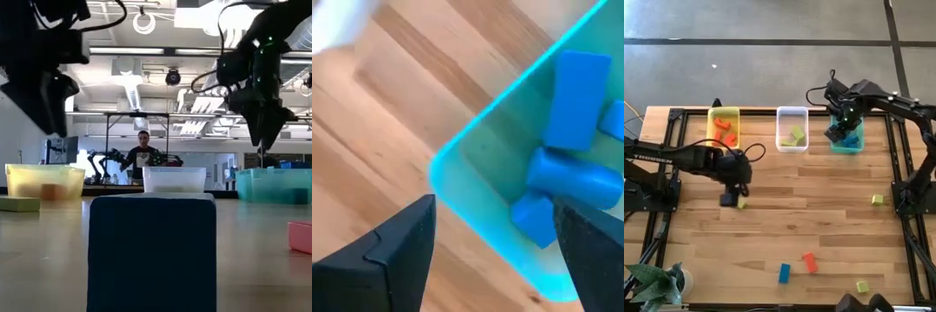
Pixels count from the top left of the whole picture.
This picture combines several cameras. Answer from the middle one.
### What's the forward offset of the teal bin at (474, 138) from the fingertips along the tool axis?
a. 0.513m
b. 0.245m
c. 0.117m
c

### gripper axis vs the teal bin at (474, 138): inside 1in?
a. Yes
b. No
a

